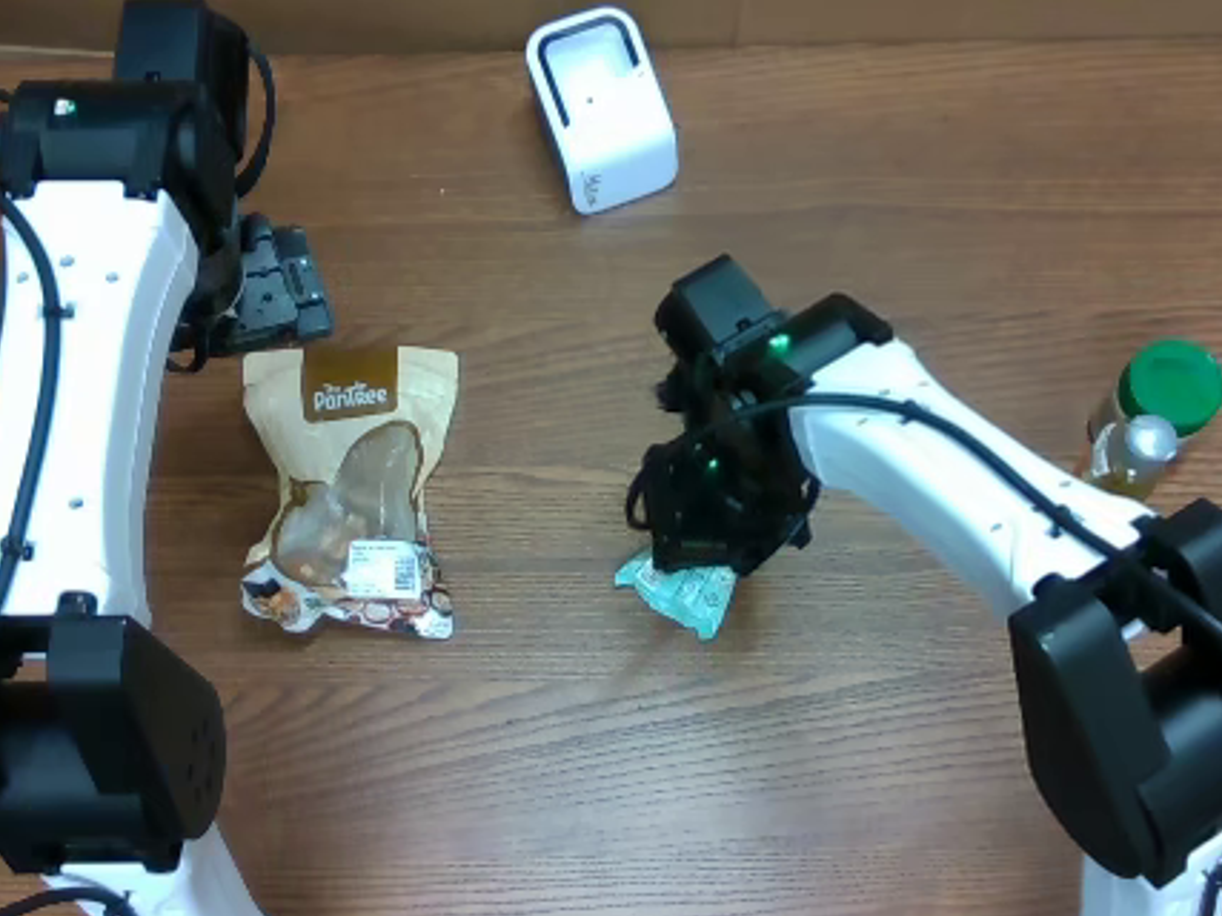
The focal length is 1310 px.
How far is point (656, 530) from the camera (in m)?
0.778
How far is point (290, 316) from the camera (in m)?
0.708
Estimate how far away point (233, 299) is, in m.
0.676
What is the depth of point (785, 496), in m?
0.752
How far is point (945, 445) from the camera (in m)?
0.557
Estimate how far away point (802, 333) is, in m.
0.641
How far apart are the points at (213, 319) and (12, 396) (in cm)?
20.9
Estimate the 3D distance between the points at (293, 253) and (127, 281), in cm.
25.4
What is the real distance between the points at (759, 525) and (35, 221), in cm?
43.1
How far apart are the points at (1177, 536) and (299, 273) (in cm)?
48.4
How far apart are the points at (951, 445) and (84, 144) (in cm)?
37.4
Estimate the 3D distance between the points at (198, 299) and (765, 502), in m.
0.326
